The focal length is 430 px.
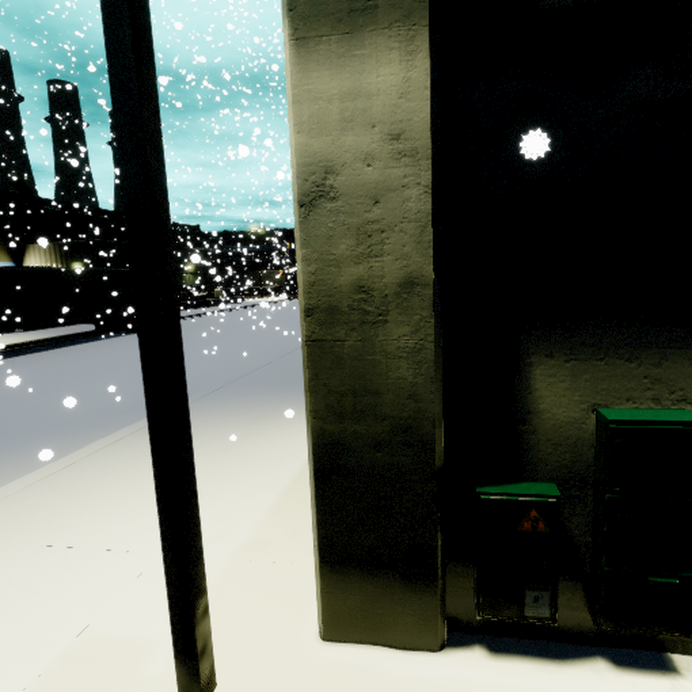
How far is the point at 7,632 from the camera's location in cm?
389

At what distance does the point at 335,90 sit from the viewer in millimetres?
2770

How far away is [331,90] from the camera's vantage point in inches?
109

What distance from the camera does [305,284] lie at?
3.03 meters

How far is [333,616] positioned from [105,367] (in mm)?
16582

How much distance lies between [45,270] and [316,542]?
24232 mm

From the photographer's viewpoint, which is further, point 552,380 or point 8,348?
point 8,348

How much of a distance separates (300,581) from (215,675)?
1.13 metres

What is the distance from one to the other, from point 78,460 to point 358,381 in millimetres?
6472

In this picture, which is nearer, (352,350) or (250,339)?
(352,350)

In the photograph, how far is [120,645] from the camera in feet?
11.9

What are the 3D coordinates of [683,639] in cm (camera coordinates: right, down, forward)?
(247, 214, 304)

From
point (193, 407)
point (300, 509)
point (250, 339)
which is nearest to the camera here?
point (300, 509)

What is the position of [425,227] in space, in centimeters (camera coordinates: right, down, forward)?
(53, -78, 278)

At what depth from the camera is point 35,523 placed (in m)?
5.65

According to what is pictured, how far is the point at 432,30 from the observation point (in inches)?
102

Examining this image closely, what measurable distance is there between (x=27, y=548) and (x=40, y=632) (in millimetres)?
1572

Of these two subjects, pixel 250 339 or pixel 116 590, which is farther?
pixel 250 339

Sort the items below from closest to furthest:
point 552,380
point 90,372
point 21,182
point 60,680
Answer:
point 552,380 < point 60,680 < point 90,372 < point 21,182

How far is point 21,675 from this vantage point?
3479mm

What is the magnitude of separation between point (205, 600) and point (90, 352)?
838 inches

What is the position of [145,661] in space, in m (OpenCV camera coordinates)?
(-1.50, 2.38, 3.48)

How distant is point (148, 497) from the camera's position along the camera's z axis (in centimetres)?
609
